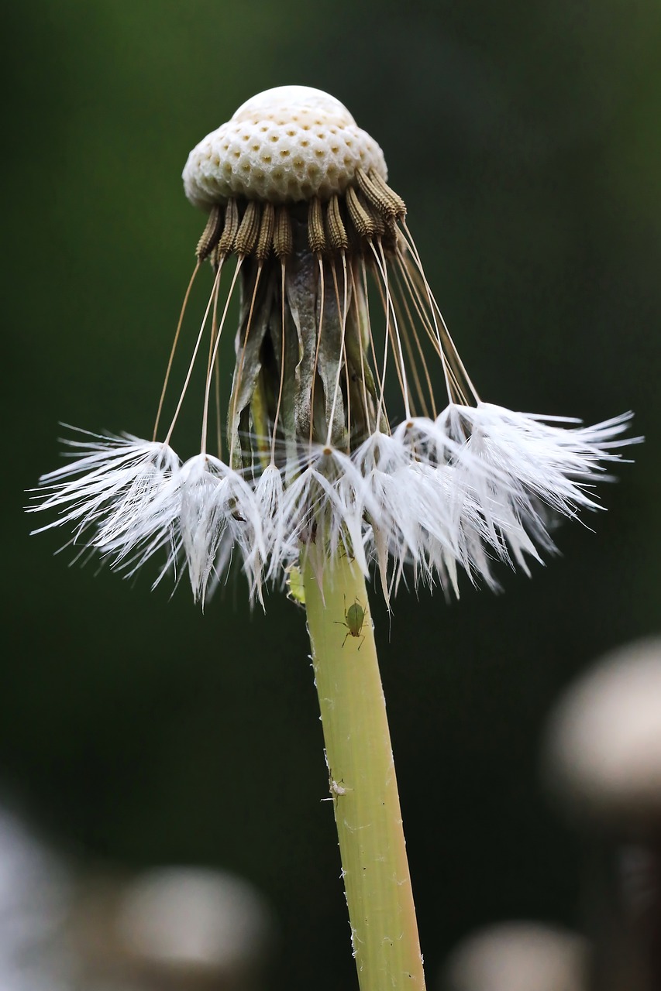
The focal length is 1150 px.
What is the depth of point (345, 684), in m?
0.079
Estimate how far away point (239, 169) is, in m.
0.074
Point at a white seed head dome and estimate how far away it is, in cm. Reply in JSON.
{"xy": [282, 149], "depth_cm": 7.3}
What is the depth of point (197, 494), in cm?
7.9
